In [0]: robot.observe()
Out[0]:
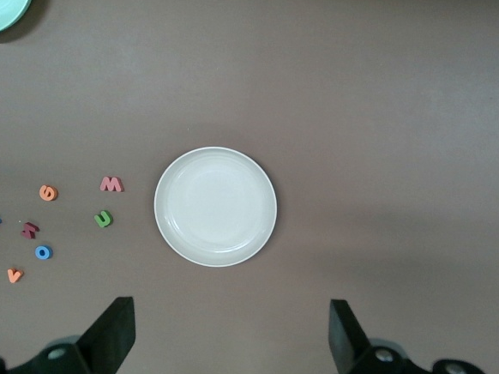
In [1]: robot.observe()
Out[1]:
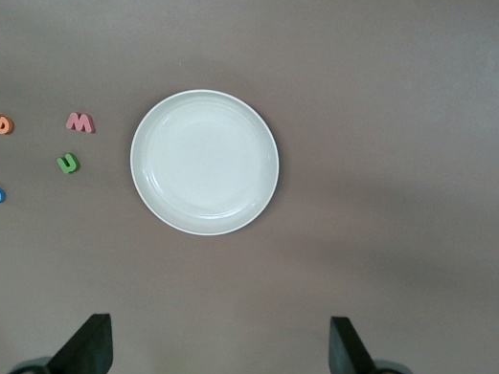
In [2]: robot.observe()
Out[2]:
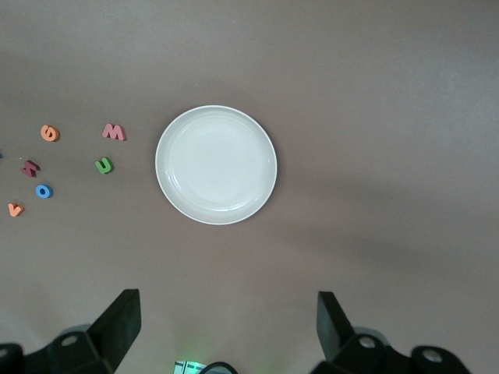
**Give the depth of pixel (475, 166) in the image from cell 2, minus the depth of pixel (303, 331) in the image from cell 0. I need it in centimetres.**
-10.2 centimeters.

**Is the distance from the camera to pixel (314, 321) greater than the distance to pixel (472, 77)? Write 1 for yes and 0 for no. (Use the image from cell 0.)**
1

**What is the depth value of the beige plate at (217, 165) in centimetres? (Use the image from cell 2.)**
51.0 centimeters.

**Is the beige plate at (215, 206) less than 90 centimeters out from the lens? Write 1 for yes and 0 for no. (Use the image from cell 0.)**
1

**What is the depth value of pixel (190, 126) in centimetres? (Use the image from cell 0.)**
54.1 centimeters.

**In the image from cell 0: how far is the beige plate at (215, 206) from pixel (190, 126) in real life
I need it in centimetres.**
13.7 centimeters.

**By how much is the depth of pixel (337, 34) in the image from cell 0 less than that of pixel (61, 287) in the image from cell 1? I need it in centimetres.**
8.7 centimeters.

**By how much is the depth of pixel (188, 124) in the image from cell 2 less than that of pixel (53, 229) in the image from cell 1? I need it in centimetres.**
7.5 centimeters.

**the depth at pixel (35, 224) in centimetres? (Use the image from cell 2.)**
56.8 centimeters.

